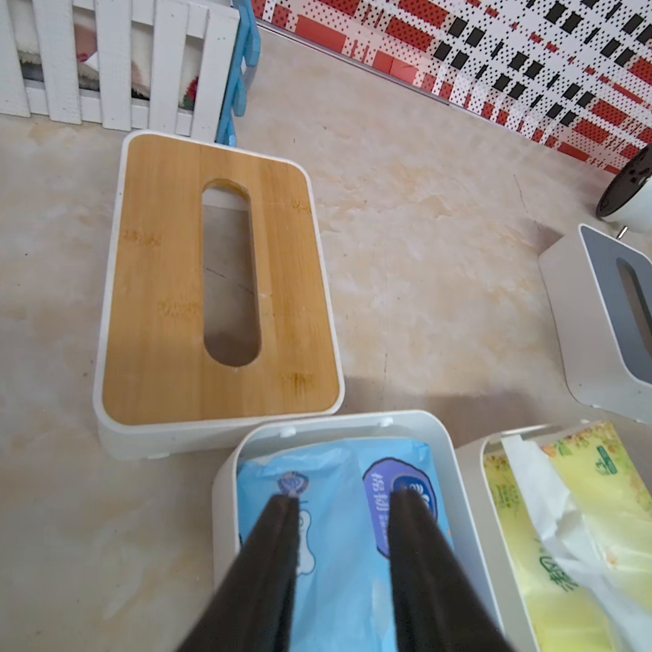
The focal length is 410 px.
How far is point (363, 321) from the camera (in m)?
0.33
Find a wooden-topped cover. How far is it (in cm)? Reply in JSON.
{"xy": [161, 278], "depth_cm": 21.3}
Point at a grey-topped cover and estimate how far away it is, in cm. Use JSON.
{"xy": [634, 304], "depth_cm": 42.0}
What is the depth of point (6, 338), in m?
0.22
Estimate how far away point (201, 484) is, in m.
0.23
